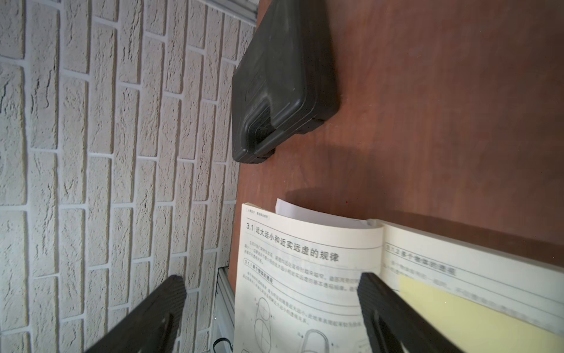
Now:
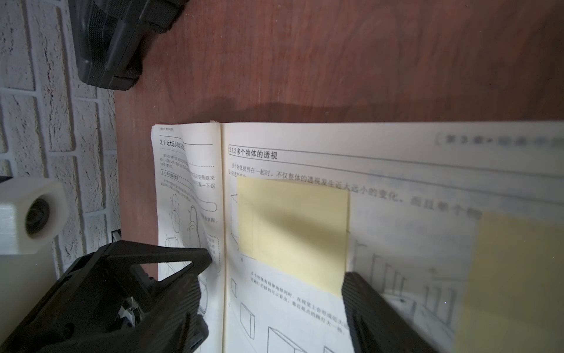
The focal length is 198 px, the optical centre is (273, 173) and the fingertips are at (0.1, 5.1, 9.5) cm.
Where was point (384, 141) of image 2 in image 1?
out of view
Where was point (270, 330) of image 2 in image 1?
out of view
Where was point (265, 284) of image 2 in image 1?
out of view
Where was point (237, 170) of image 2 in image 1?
[400, 269]
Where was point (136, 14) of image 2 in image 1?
[295, 127]
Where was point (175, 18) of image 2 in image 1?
[316, 124]
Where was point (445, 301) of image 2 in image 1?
out of view
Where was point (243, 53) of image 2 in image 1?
[395, 166]
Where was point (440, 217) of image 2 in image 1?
out of view
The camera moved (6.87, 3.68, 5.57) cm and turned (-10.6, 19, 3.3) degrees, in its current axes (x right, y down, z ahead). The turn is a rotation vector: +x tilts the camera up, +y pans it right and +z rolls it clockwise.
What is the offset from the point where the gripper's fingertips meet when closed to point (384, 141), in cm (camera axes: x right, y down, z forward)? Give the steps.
In image 1: out of view, so can't triangulate
Depth ≈ 8.4 cm
Right of the camera = (x - centre x) · depth / focal length = (384 - 273) · 8.4 / 198 = 4.7 cm
Down from the camera = (y - centre y) · depth / focal length = (141 - 173) · 8.4 / 198 = -1.4 cm
From the fingertips = (right, down, depth) - fingertips = (4.7, -1.4, 8.4) - (0.1, 5.1, 9.5) = (4.6, -6.5, -1.1) cm
Between the fingers? no
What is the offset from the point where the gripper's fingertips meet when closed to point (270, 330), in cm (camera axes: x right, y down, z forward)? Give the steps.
In image 1: out of view, so can't triangulate
Depth ≈ 14.2 cm
Right of the camera ≈ -0.1 cm
Down from the camera ≈ 10.5 cm
From the fingertips = (right, down, depth) - fingertips = (-0.1, 10.5, 14.2) - (0.1, 5.1, 9.5) = (-0.2, 5.4, 4.7) cm
Between the fingers? no
